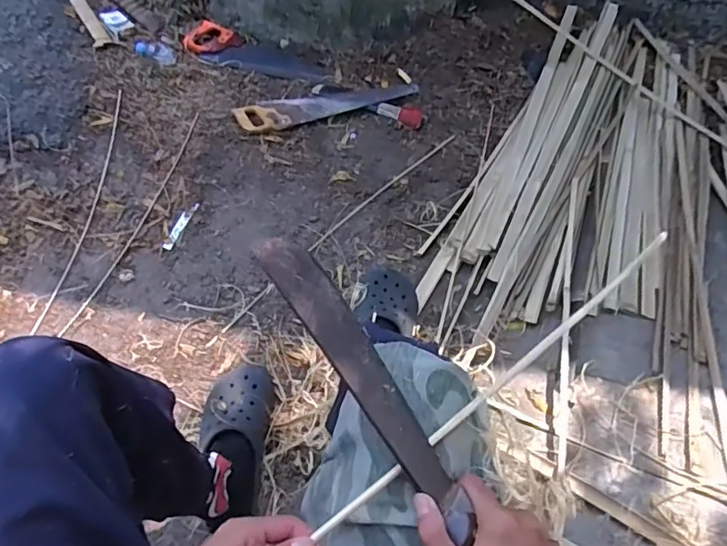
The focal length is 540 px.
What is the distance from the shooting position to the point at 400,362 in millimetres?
500

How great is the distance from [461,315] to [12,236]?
39.93 inches

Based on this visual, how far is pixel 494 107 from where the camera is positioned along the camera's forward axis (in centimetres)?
157.7

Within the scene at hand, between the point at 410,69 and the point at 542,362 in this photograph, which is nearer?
the point at 542,362

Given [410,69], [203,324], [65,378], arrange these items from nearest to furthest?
[65,378], [203,324], [410,69]

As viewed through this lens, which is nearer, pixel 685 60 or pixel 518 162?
pixel 518 162

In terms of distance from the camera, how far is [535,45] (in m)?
1.71

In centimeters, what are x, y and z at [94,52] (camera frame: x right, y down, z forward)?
(-77.3, -63.3, 155.0)

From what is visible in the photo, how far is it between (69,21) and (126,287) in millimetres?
977

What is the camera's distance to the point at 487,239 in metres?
1.28

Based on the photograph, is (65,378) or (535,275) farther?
(535,275)

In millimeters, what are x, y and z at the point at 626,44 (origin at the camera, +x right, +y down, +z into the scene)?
(805, -699, 1712)

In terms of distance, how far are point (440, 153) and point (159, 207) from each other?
0.75 metres

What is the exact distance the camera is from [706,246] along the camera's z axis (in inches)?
54.25

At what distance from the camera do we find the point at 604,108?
154.8cm

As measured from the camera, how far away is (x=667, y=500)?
0.95 metres

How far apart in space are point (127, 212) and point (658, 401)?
122.8 centimetres

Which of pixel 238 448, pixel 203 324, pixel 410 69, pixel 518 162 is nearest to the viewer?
pixel 238 448

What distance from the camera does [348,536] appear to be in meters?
0.48

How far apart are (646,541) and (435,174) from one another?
3.108ft

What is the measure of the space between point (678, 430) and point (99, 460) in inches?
40.27

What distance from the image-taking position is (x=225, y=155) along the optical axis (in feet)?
4.71

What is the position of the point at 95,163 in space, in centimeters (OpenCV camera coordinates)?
(-68.2, -27.7, 136.3)
